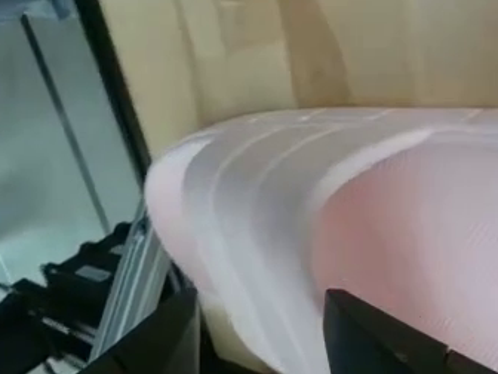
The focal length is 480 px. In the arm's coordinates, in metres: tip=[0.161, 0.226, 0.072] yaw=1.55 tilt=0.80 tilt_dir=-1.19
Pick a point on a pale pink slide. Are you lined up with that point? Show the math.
Pale pink slide: pixel (497, 229)
Going straight down, the gripper lands at: (421, 182)
Offset right in the picture ≈ 0.025 m
Offset up in the picture ≈ -0.005 m
Picture right, in the arm's axes = (cos(yaw), sin(yaw)) = (cos(1.55), sin(1.55)) = (0.021, 1.000)
Picture up, in the arm's axes = (-sin(yaw), cos(yaw)) = (-1.000, 0.021)
Move = offset right × picture right + offset up × picture up = 0.025 × (0.021, 1.000) + (-0.005) × (-1.000, 0.021) = (0.006, 0.025) m
New position = tip + move = (0.161, 0.226) + (0.006, 0.025) = (0.167, 0.251) m
Length of the move = √(0.006² + 0.025²) = 0.026 m
Lined up (within 0.02 m)? 0.026 ≥ 0.02, so no
